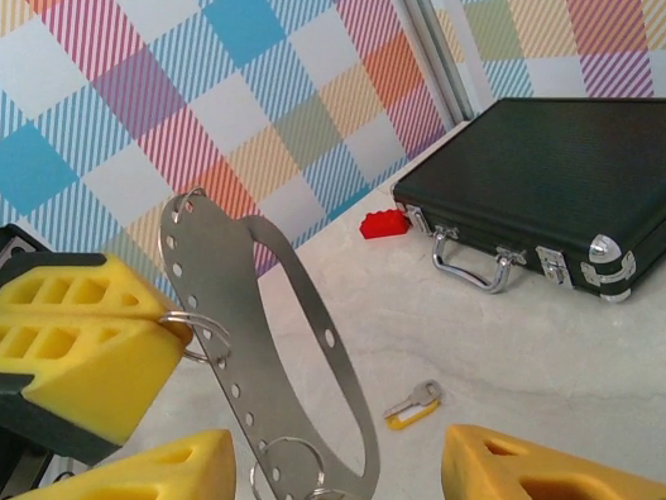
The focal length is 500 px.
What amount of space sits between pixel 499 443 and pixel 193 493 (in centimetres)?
4.8

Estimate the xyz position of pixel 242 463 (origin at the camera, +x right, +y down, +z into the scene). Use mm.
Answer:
(-86, 203, 462)

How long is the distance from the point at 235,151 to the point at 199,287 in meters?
0.617

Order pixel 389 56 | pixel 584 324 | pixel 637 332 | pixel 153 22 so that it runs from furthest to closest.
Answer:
pixel 389 56 > pixel 153 22 > pixel 584 324 > pixel 637 332

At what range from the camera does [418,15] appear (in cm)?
77.6

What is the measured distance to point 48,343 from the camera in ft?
0.453

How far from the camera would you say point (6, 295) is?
0.501 feet

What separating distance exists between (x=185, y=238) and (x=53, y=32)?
1.969 ft

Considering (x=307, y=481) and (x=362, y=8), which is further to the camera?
(x=362, y=8)

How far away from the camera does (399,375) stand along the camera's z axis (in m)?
0.453

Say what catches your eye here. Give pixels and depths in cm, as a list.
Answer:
- curved silver handle (474,267): 51.7 cm
- flat perforated steel strip (235,343): 15.1 cm

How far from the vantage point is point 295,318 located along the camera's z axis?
0.609 metres

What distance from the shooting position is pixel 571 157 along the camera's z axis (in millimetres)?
468

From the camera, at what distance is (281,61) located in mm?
730

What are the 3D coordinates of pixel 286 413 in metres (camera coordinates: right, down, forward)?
(-0.015, 0.054, 0.161)

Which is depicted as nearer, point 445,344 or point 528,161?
point 445,344

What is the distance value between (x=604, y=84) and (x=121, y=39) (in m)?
0.600

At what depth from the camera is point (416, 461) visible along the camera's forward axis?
0.376 metres
